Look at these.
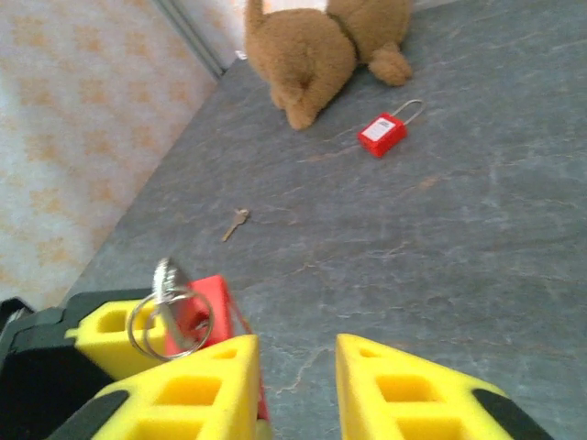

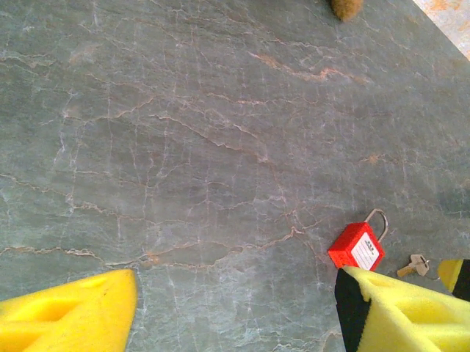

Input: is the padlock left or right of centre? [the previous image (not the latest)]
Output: right
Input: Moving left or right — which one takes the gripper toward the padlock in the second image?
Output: right
